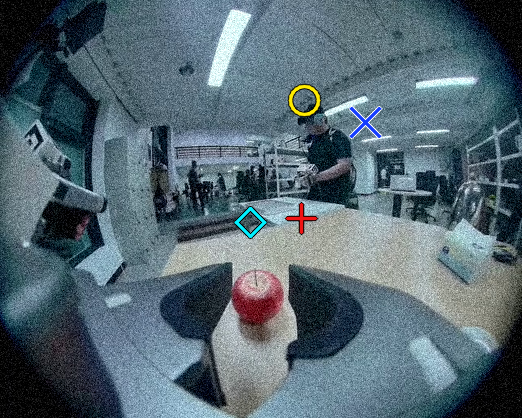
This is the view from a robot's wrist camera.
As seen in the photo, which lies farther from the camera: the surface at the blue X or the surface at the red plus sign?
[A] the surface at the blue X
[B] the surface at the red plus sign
A
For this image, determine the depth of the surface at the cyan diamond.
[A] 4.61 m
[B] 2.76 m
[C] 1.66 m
B
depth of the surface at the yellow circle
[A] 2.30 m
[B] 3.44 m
A
